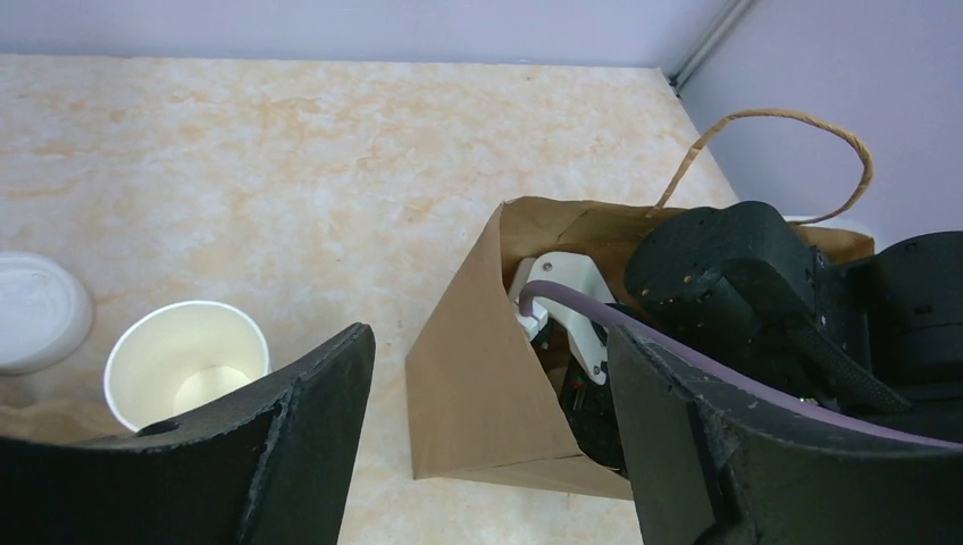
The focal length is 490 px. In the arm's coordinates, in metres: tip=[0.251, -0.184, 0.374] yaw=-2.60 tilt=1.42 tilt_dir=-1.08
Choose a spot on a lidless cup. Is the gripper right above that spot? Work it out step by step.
Lidless cup: at (187, 358)
Spot straight below the gripper: (366, 487)
Gap right in the picture ≈ -0.150 m
Gap up in the picture ≈ 0.072 m
Picture right, in the arm's axes = (cos(yaw), sin(yaw)) = (cos(-2.60), sin(-2.60)) = (-0.857, -0.516)
Picture up, in the arm's axes = (-sin(yaw), cos(yaw)) = (0.516, -0.857)
Move = gap right × picture right + gap up × picture up = -0.150 × (-0.857, -0.516) + 0.072 × (0.516, -0.857) = (0.166, 0.016) m
Target = tip + move = (0.251, -0.184) + (0.166, 0.016) = (0.417, -0.168) m
Distance to move = √(0.166² + 0.016²) = 0.167 m
Lined up (within 0.02 m)? 0.167 ≥ 0.02, so no
